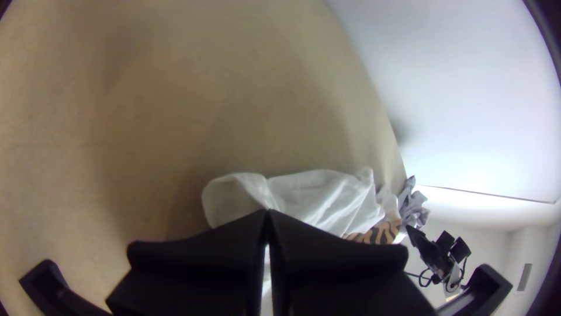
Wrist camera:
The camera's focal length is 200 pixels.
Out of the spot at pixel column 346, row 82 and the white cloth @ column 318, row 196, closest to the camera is the white cloth @ column 318, row 196.
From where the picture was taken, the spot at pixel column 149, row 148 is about 12.5 centimetres away.
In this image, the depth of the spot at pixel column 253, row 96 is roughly 17.9 centimetres.
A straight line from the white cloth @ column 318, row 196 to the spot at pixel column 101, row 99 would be 21.4 centimetres long.
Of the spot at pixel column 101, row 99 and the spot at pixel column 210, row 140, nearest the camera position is the spot at pixel column 101, row 99.
